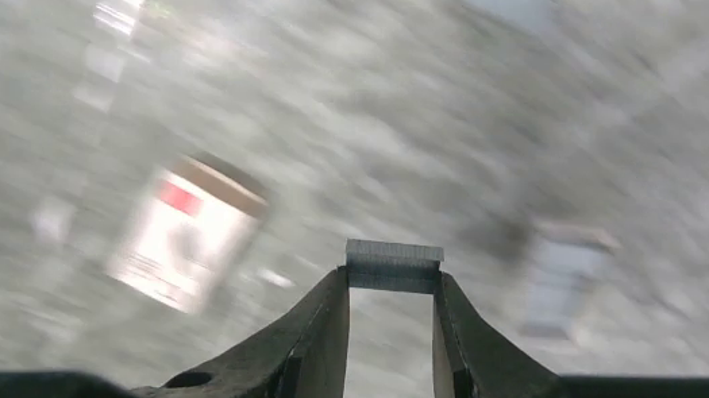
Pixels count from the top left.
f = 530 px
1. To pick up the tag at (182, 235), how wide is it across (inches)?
I'd put it at 1.7 inches.
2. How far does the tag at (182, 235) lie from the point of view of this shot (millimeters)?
I'd estimate 188 millimeters.
